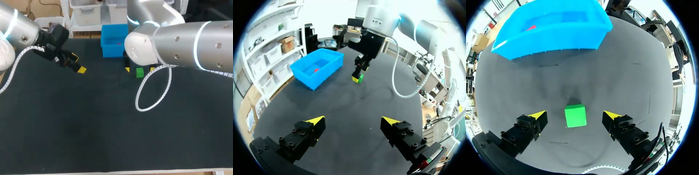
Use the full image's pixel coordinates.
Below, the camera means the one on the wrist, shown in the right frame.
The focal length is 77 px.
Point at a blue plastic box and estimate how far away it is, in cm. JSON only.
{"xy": [549, 41], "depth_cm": 10.4}
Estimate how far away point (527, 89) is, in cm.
12.6
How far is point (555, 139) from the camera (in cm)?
11.9
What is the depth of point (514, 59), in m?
0.13
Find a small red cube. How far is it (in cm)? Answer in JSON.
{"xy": [531, 27], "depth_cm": 10.6}
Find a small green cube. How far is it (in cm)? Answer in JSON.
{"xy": [575, 115], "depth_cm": 9.9}
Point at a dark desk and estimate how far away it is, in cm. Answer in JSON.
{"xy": [631, 78], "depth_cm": 13.8}
